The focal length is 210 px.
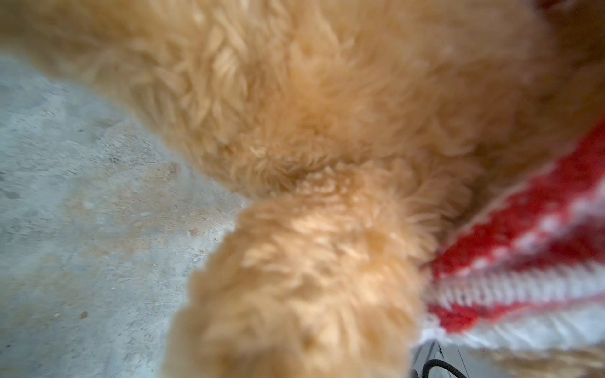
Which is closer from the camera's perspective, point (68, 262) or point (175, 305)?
point (68, 262)

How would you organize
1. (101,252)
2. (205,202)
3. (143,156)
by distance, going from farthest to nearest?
(205,202) > (143,156) > (101,252)

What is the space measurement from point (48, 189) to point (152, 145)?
0.080 meters

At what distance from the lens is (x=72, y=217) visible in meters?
0.147

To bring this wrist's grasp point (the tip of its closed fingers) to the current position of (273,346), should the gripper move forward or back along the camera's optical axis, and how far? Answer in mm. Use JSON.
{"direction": "back", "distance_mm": 52}

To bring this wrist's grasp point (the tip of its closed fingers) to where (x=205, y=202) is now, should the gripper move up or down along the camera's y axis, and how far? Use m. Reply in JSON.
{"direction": "up", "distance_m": 0.050}

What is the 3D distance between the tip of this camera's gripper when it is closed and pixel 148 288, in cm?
13.1

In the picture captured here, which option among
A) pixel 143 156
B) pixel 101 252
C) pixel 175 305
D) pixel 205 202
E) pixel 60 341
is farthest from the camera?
pixel 205 202

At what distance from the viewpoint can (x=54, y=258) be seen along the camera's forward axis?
0.134 metres

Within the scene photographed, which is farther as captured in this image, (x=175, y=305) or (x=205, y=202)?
(x=205, y=202)

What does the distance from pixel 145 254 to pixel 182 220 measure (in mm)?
39

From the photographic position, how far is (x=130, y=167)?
0.183 m

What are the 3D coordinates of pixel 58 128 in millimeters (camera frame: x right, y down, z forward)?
(-174, -52, 158)

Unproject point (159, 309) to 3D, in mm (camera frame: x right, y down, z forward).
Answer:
(-103, 78, 164)

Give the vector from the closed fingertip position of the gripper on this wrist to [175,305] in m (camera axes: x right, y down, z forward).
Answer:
(-0.094, 0.028, 0.079)

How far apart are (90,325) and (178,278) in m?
0.057

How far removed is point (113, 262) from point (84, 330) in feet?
0.132

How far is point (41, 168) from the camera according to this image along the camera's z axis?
0.144m

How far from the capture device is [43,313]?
12.4 cm

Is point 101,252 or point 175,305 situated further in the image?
point 175,305

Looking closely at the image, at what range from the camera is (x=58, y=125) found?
15.8 centimetres

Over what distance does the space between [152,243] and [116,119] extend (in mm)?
109

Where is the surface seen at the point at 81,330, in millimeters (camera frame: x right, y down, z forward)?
(-133, 76, 132)

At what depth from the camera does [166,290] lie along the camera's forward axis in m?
0.171

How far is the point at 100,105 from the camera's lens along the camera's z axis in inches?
7.19

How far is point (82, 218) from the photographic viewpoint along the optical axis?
15.0 cm

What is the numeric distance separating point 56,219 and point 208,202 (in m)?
0.109
